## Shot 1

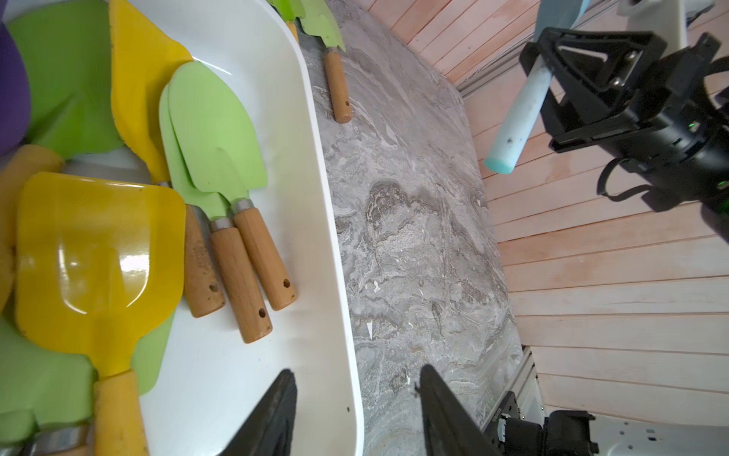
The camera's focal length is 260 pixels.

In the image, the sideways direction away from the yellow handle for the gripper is right.
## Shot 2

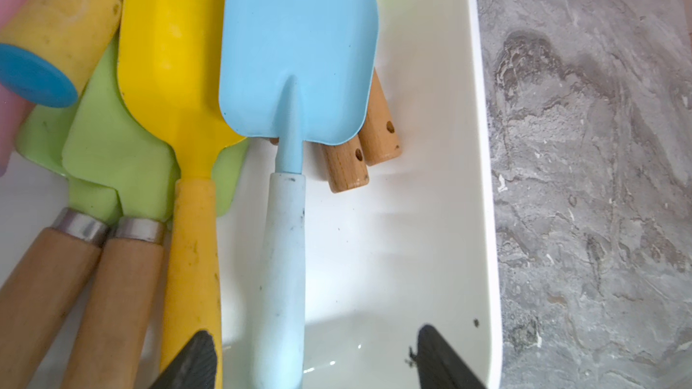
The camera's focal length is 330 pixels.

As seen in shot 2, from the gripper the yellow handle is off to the left.
